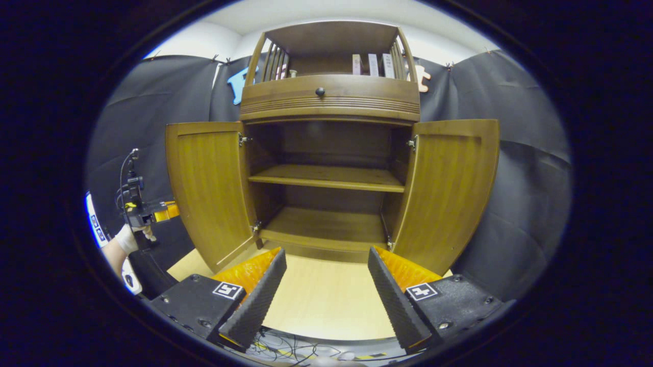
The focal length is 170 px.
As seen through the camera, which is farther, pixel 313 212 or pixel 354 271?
pixel 313 212

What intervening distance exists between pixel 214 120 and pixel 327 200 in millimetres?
1014

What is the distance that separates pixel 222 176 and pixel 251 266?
0.439 meters

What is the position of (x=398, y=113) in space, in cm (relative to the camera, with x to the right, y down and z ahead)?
(19.7, -23.3, 38.5)

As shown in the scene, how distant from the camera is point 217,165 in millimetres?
405

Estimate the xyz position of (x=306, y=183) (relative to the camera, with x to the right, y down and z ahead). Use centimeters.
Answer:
(-6.7, -1.5, 51.1)

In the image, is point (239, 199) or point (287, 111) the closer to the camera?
point (287, 111)

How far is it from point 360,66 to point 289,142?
1.909 feet

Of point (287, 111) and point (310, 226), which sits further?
point (310, 226)

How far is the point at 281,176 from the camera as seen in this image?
574 millimetres

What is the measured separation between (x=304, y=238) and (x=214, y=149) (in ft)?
1.670

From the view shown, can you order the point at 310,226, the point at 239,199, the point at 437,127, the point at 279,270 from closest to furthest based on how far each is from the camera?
the point at 279,270
the point at 437,127
the point at 239,199
the point at 310,226

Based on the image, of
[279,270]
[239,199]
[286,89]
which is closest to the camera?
[279,270]

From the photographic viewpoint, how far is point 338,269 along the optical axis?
0.562 m

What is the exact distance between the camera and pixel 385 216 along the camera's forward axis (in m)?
0.745

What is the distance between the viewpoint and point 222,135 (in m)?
0.398

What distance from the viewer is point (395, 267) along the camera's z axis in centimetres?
10.4

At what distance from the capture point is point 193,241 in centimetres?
32.6

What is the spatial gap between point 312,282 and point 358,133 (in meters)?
0.781

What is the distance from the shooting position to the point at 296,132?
809 mm

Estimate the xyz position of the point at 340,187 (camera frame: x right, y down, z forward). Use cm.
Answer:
(3.8, -0.1, 50.0)

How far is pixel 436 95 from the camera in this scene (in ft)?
2.607

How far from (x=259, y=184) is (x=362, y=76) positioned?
596mm
